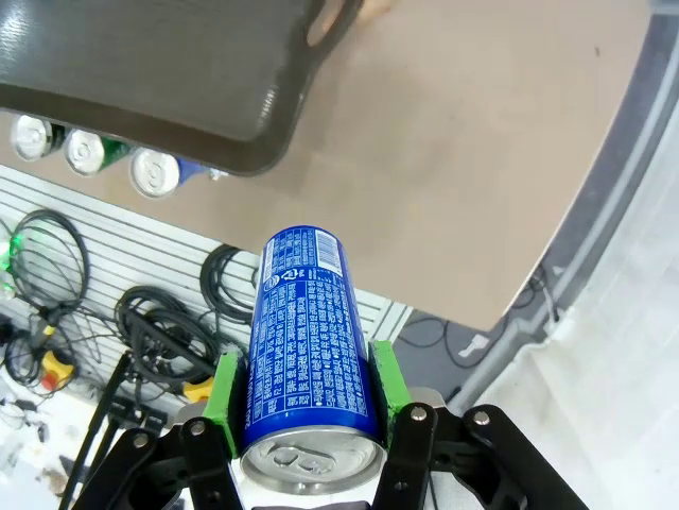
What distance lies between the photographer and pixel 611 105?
41.8 cm

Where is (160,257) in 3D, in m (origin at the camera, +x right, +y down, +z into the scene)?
(-0.339, -0.017, 0.671)

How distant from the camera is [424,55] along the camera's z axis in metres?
0.396

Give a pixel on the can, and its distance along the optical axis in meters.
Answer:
(312, 339), 0.133 meters

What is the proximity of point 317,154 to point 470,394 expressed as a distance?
1.800 m

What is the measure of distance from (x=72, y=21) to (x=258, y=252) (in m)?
0.366

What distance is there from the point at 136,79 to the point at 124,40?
0.035 m

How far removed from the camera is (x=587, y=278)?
153.9cm

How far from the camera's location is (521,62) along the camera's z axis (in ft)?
1.303

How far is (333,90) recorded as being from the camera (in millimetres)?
415

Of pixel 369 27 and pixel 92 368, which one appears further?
pixel 92 368

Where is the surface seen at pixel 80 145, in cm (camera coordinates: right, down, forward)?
(-24.7, -11.5, 29.4)

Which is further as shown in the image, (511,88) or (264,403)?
(511,88)

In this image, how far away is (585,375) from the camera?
1.313m

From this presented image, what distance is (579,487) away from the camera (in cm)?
106.1

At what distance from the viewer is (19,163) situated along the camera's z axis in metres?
0.419

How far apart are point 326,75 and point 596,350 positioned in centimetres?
150.3

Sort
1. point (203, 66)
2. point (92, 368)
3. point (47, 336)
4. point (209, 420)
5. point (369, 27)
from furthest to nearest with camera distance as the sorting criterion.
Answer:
point (92, 368)
point (47, 336)
point (369, 27)
point (203, 66)
point (209, 420)
